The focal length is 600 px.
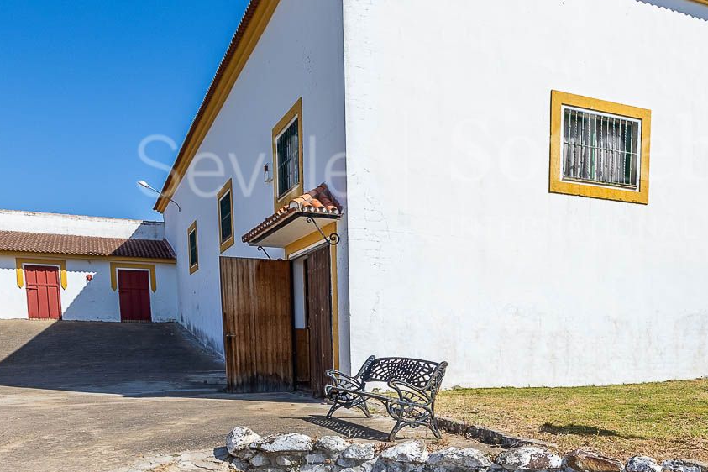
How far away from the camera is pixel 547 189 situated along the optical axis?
26.4ft

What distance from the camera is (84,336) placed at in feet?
70.2

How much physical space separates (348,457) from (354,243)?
290 cm

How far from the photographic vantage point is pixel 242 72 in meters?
13.4

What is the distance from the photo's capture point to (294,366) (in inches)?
389

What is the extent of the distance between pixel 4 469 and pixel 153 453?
1.04 m

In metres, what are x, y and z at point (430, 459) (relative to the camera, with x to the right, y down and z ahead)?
(0.65, 1.68, 4.79)

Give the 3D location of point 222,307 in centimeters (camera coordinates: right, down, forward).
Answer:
(-181, 100, 988)

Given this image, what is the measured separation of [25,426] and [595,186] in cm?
730

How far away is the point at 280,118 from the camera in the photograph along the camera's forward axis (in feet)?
33.3

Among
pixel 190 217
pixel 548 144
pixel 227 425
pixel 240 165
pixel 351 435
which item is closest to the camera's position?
pixel 351 435

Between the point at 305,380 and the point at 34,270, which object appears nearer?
the point at 305,380

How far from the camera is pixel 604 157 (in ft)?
27.4

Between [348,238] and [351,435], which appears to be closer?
[351,435]

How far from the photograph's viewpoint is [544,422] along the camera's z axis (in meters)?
5.63

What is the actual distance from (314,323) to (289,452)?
328 centimetres

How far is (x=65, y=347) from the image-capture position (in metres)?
19.0

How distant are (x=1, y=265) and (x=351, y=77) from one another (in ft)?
74.4

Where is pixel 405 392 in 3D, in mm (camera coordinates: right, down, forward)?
(617, 1585, 6498)

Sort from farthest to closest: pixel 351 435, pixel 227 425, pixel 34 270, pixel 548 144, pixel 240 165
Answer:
pixel 34 270
pixel 240 165
pixel 548 144
pixel 227 425
pixel 351 435

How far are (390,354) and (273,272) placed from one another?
3.11m

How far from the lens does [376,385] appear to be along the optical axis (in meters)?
7.18

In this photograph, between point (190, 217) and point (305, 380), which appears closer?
point (305, 380)
